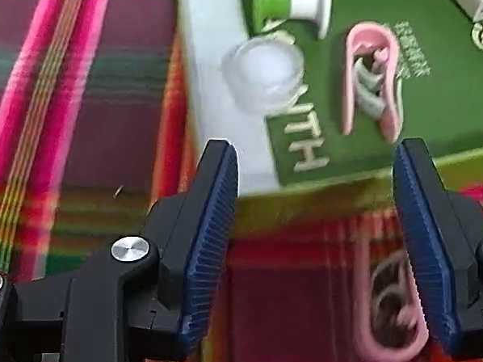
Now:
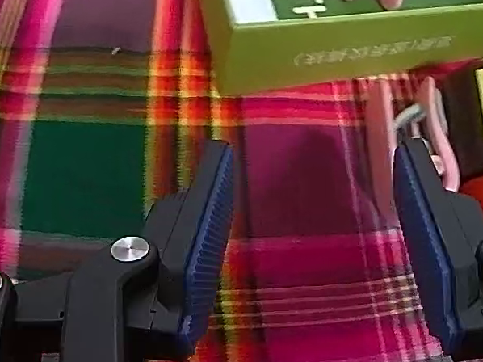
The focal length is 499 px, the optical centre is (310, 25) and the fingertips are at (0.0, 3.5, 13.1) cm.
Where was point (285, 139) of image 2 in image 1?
[273, 282]
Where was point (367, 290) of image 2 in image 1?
out of view
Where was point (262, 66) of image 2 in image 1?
[254, 213]
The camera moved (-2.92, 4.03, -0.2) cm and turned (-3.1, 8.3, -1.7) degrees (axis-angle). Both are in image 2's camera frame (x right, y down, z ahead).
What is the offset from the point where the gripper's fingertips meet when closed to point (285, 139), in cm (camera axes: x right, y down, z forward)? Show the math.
Same point in image 1: (273, 282)
Lens distortion: too large to triangulate
Depth ≈ 15.3 cm
Right of the camera = (x − centre x) × depth ÷ focal length = (285 − 310) × 15.3 ÷ 499 = -0.8 cm
Down from the camera = (y − centre y) × depth ÷ focal length = (139 − 25) × 15.3 ÷ 499 = 3.5 cm
Offset = (right, down, depth) − fingertips = (-0.8, 3.5, 15.3) − (0.0, 3.5, 13.1) = (-0.8, 0.0, 2.2) cm
If I closed now, would that point be between the fingertips? no
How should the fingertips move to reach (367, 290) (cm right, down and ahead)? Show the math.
Same point in image 1: out of view, so can't triangulate
Depth ≈ 12.7 cm
Right of the camera ≈ 1.6 cm
Down from the camera ≈ 7.5 cm
Offset = (right, down, depth) − fingertips = (1.6, 7.5, 12.7) − (0.0, 3.5, 13.1) = (1.6, 4.0, -0.4) cm
If I closed now, would that point be between the fingertips? no
